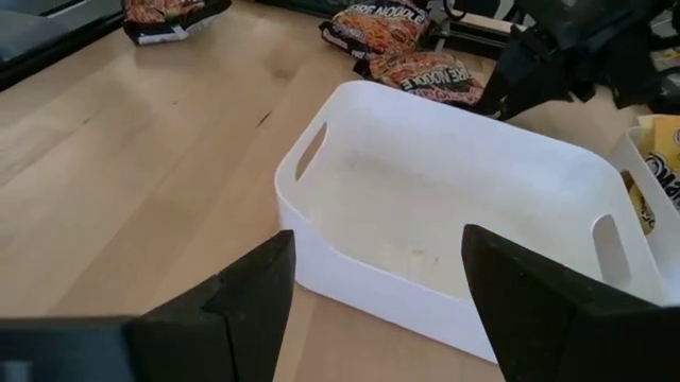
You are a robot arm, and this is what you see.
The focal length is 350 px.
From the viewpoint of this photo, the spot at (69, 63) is 35.2 centimeters away.
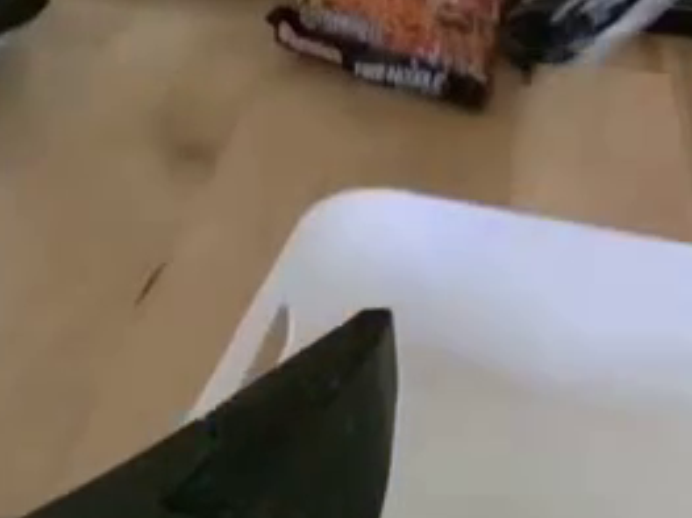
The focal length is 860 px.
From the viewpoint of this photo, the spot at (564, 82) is 48.8 centimeters away.
